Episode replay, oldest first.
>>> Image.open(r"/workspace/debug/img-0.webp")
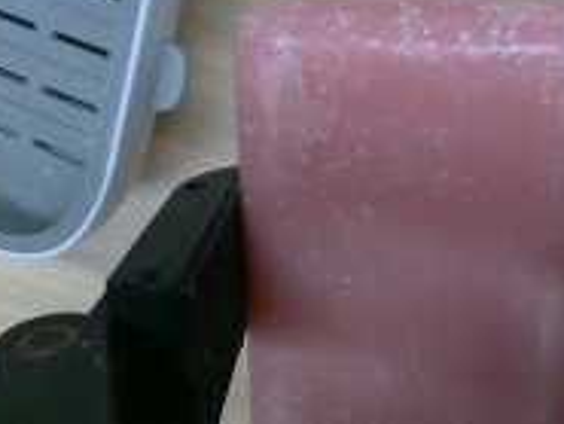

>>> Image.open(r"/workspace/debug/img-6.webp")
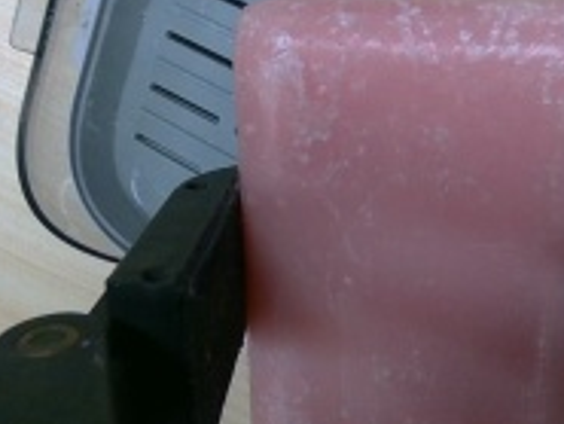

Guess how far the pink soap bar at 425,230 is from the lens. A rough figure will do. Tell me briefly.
It's roughly 8 cm from the lens.
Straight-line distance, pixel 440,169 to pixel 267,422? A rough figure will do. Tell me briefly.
Roughly 4 cm in a straight line.
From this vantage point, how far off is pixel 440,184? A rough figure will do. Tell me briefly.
It's 8 cm away.
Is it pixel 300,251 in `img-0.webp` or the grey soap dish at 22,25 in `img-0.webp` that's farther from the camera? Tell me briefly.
The grey soap dish at 22,25 in `img-0.webp`.
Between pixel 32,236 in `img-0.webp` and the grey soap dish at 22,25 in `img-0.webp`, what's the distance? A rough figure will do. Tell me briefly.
Around 6 cm.
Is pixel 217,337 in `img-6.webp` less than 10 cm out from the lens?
yes
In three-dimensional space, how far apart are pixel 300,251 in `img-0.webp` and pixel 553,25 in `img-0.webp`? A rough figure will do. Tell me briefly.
~4 cm
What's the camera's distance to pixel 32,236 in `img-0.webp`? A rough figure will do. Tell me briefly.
Looks like 20 cm.
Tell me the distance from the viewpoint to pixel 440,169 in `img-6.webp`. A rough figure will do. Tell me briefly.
Approximately 8 cm.
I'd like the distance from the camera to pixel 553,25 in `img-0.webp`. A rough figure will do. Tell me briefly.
About 7 cm from the camera.
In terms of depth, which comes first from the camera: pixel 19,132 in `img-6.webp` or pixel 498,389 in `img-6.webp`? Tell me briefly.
Pixel 498,389 in `img-6.webp` sits closer.
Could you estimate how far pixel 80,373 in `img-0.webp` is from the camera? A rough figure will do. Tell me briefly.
7 cm.
